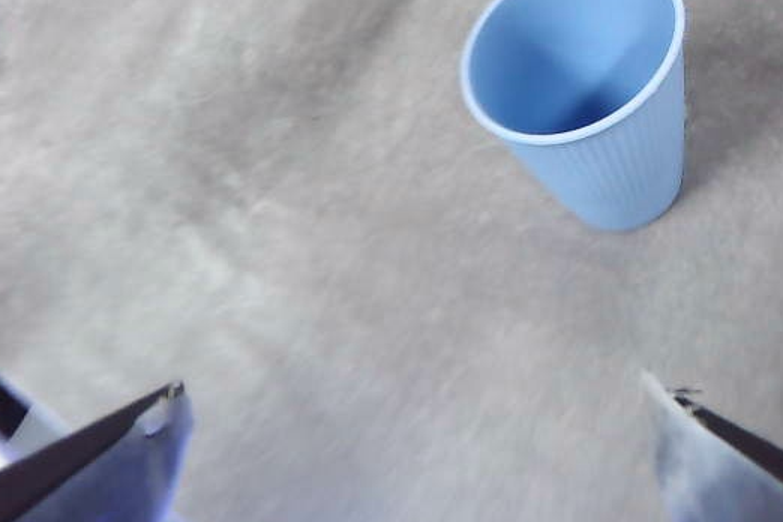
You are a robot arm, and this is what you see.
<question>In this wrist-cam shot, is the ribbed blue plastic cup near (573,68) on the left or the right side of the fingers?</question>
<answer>right</answer>
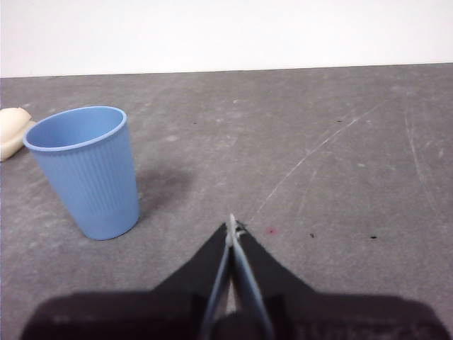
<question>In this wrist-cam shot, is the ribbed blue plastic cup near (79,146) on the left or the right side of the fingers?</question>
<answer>left</answer>
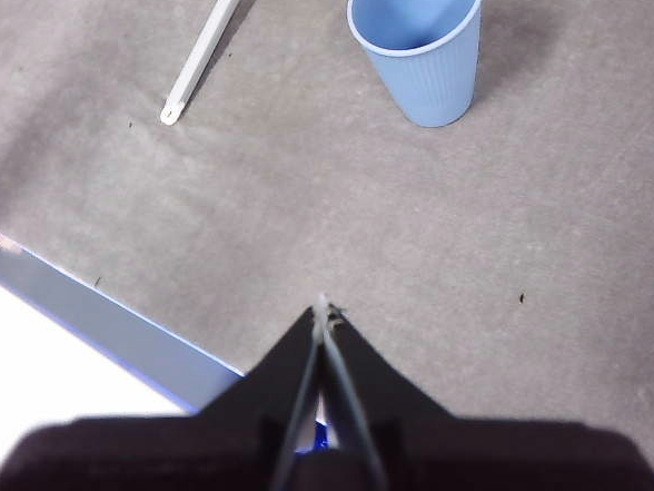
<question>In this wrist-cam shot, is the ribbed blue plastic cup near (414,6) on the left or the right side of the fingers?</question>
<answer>right</answer>
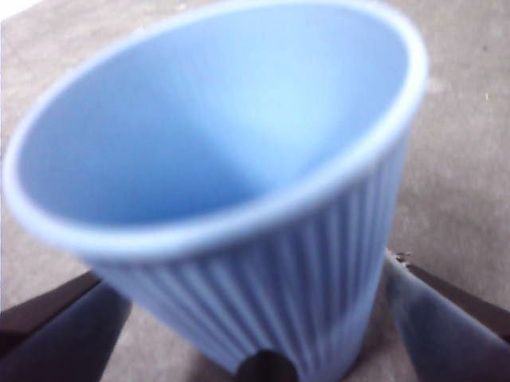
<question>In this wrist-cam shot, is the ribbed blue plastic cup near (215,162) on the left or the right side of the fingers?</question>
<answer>left</answer>
